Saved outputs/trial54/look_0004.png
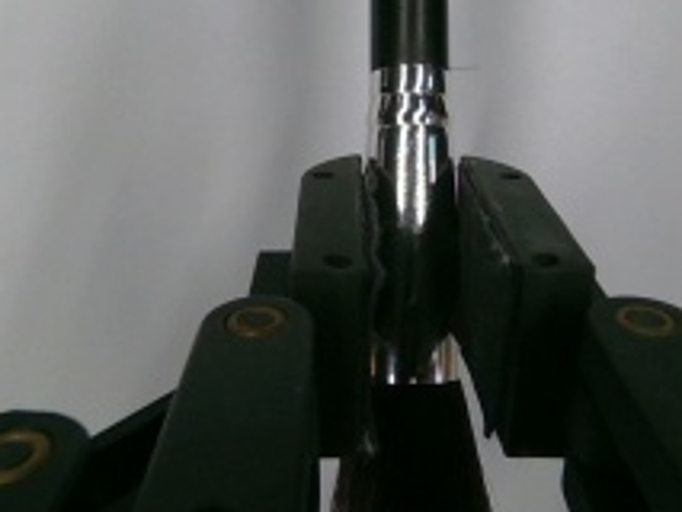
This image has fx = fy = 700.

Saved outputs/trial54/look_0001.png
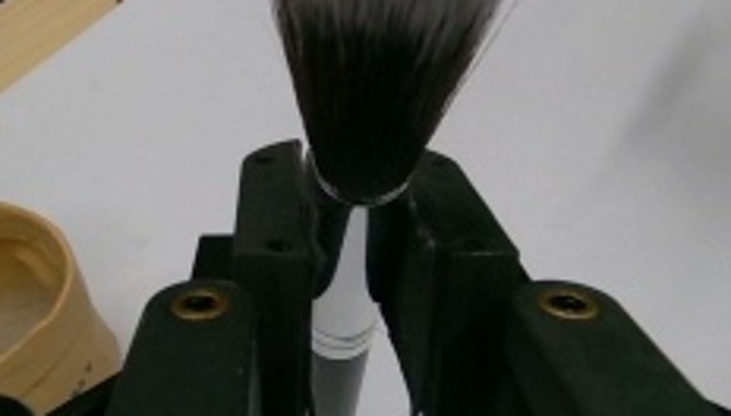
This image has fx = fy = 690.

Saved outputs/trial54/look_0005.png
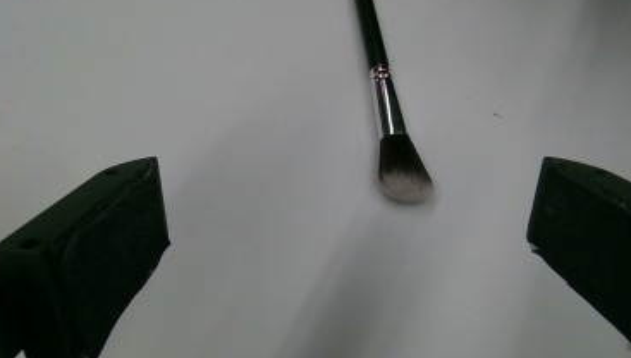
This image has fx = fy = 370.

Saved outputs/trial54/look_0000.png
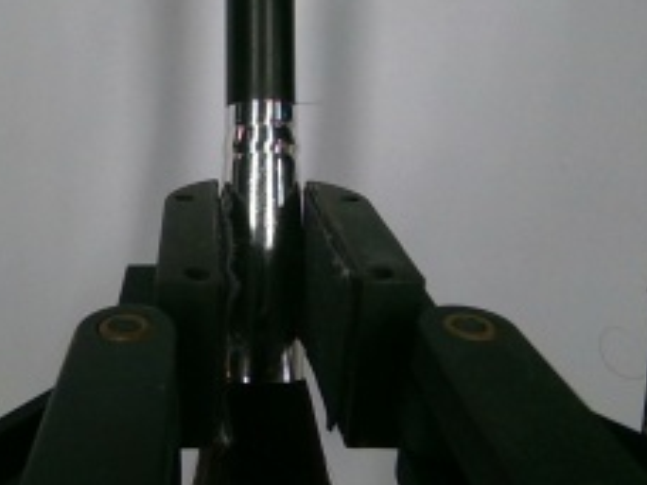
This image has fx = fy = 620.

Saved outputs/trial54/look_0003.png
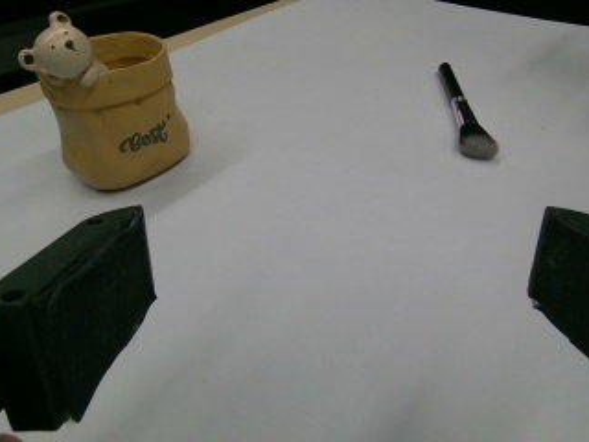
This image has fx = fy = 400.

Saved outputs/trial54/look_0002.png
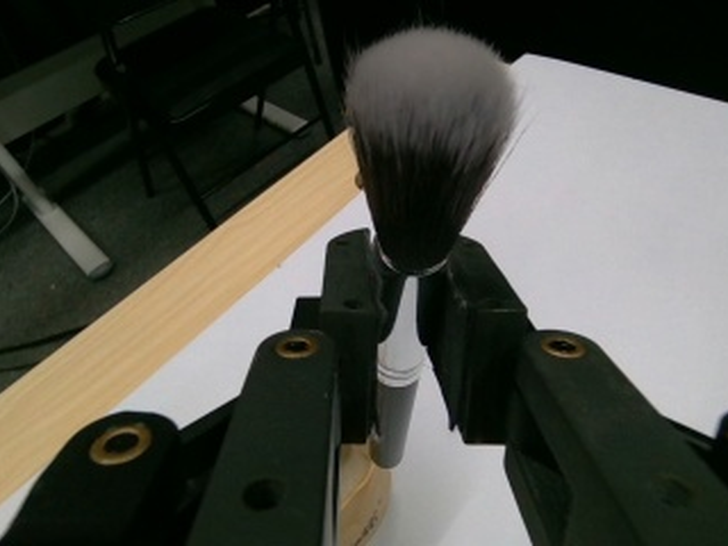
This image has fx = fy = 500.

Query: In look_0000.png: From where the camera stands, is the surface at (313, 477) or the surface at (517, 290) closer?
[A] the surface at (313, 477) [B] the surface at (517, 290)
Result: A
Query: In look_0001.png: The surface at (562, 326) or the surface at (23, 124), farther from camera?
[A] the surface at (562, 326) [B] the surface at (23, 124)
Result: B
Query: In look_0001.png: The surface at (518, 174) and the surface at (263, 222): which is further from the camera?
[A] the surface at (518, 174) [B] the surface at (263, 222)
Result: A
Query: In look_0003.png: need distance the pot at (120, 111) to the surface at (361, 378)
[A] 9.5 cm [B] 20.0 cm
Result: B
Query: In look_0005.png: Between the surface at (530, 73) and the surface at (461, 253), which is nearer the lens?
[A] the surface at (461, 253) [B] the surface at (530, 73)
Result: A
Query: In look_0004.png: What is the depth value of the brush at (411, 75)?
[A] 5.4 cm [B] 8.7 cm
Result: B
